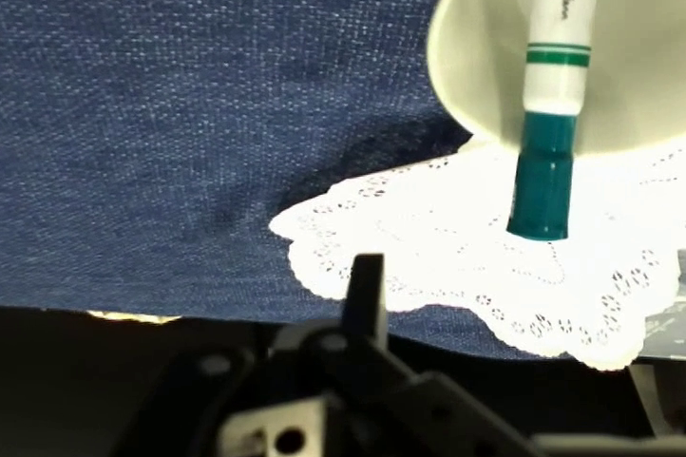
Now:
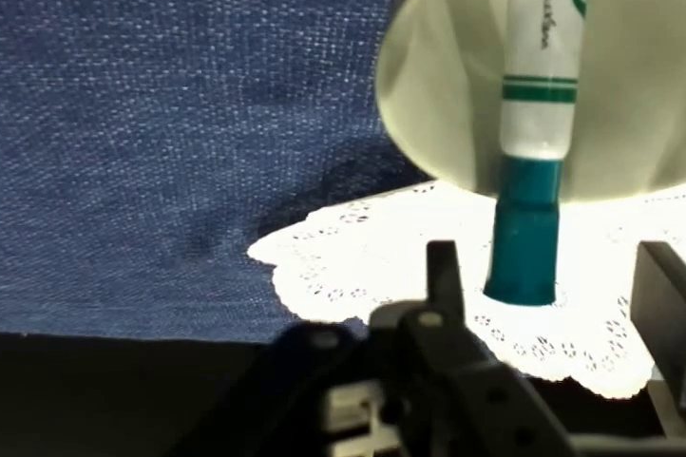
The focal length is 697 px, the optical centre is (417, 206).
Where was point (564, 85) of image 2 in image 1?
[580, 51]
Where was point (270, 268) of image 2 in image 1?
[286, 243]
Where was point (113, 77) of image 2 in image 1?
[162, 52]
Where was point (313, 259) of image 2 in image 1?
[328, 235]
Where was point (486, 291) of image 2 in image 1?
[510, 228]
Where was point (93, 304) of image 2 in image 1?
[114, 278]
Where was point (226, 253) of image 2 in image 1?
[248, 227]
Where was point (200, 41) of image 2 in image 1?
[245, 20]
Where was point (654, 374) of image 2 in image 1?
[645, 349]
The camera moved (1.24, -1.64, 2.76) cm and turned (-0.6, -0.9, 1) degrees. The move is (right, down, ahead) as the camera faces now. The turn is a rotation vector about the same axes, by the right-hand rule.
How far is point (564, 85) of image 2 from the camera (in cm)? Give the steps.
Match in image 1: (580, 51)
Lens distortion: small
With the camera's turn undone = (580, 51) rotated by (0.6, 0.9, -1) degrees = (589, 40)
Disparity in y = 40 − 85 = -45 px
Pixels from centre = 40 − 206 = -166 px
Depth = (focal length × move down − pixels from centre × move ahead) / disparity = (697 × (-1.64) − (-166) × 2.76) / (-45) = (-1143.08 − (-458.16)) / (-45) = -684.92 / (-45) = 15.2 cm
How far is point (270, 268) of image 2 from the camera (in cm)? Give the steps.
Match in image 1: (286, 243)
Lens distortion: small
With the camera's turn undone = (286, 243) rotated by (0.6, 0.9, -1) degrees = (298, 238)
Disparity in y = 238 − 268 = -30 px
Pixels from centre = 238 − 206 = 32 px
Depth = (focal length × move down − pixels from centre × move ahead) / disparity = (697 × (-1.64) − 32 × 2.76) / (-30) = (-1143.08 − 88.32) / (-30) = -1231.4 / (-30) = 41.0 cm
